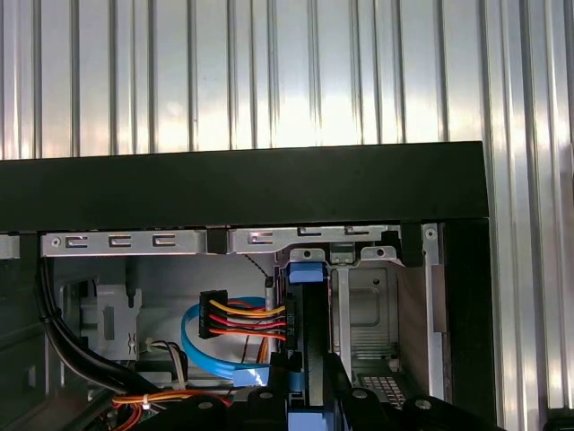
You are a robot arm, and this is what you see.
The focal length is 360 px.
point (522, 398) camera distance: 323 millimeters
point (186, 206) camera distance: 166 millimeters
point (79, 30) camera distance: 354 millimeters
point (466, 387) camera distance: 156 millimeters
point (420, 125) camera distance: 335 millimeters
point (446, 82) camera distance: 335 millimeters
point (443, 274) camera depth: 162 millimeters
